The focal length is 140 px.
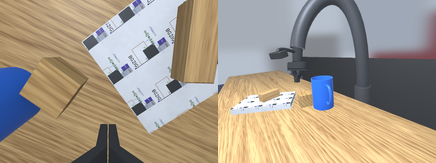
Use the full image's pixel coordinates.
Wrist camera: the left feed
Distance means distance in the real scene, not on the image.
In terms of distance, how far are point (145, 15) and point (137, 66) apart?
0.058 m

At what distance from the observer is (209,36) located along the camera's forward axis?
0.128 meters

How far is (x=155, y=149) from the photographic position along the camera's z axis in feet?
0.709

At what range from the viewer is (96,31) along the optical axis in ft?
0.537

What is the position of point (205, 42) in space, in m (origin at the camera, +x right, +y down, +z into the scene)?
(0.091, -0.037, 0.129)

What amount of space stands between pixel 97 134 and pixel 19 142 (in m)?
0.127

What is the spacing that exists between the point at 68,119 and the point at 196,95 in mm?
180

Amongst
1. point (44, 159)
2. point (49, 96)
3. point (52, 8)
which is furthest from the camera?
point (44, 159)

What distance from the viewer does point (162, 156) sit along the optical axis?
8.58 inches

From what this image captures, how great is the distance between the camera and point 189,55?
13.2 centimetres

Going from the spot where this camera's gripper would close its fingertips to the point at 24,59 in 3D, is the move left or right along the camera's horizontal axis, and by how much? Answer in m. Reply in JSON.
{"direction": "left", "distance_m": 0.120}

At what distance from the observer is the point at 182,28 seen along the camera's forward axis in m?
0.143

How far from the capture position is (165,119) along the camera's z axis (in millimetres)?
182

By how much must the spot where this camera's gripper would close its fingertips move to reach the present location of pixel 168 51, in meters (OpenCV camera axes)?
(0.073, -0.084, 0.043)

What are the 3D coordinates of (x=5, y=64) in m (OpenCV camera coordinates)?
(-0.149, -0.024, 0.198)

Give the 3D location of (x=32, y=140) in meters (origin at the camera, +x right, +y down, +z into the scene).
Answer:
(-0.123, 0.095, 0.220)

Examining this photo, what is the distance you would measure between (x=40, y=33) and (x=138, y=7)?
134 mm

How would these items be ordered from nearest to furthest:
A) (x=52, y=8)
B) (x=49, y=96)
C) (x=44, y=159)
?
(x=49, y=96), (x=52, y=8), (x=44, y=159)

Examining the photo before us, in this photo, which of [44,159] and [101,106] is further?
[44,159]

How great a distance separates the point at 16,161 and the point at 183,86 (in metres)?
0.284

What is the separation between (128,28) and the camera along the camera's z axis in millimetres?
162

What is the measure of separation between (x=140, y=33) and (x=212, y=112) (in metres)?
0.159

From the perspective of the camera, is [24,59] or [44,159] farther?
[44,159]

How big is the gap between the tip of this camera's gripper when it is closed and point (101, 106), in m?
0.084

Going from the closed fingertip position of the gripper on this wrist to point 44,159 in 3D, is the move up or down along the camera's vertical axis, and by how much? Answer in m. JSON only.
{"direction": "down", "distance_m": 0.081}

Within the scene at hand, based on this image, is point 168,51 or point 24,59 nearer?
point 168,51

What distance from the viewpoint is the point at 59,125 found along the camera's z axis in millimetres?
213
